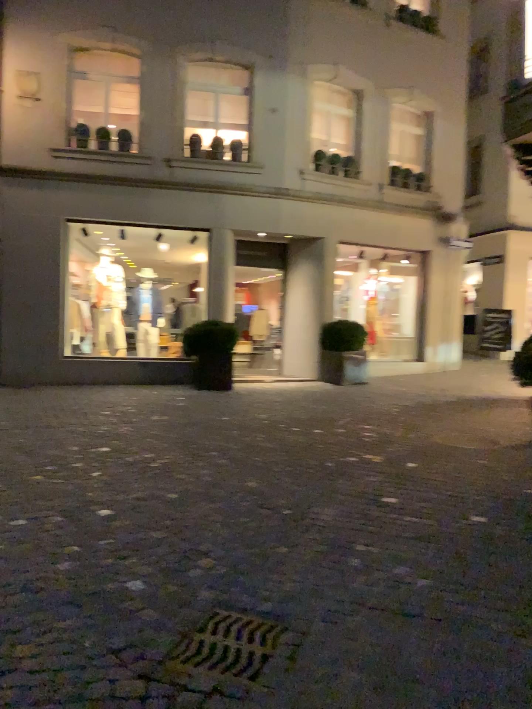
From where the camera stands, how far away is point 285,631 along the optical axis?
2.52 m

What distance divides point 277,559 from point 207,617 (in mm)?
692

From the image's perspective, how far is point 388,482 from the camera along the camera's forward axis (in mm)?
4598

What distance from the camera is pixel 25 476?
14.2 ft

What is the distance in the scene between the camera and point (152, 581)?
2916 millimetres

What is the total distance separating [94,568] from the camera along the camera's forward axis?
9.91 feet

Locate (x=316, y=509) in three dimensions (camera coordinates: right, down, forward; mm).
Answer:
(347, 1111, 4004)

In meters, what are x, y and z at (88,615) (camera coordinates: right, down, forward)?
(-0.77, 1.17, 2.57)

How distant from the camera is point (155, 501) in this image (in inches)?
159

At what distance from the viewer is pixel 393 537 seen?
3547mm

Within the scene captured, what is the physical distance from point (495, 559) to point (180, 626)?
1.78 metres

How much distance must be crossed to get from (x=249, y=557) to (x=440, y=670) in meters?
1.28

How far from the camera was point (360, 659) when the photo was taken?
91.0 inches

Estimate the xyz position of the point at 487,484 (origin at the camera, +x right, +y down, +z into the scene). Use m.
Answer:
(1.72, 1.07, 4.55)

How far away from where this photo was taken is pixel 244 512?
3.92 m
